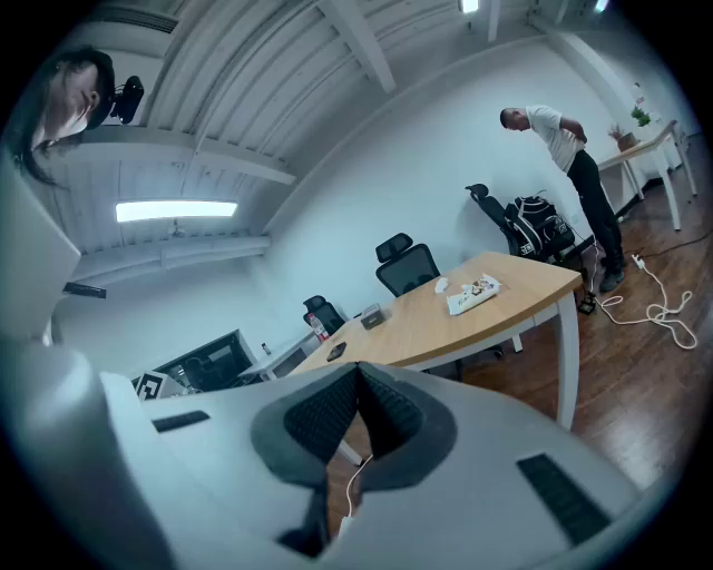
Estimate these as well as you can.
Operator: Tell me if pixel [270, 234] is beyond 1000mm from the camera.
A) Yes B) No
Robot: A
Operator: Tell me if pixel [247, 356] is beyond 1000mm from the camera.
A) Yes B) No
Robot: A
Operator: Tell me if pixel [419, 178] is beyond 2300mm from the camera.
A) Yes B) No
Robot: B
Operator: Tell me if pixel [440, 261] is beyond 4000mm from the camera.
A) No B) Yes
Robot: A
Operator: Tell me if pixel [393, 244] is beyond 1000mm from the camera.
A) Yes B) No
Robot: A
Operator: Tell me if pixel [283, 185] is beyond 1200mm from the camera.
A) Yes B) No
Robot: A
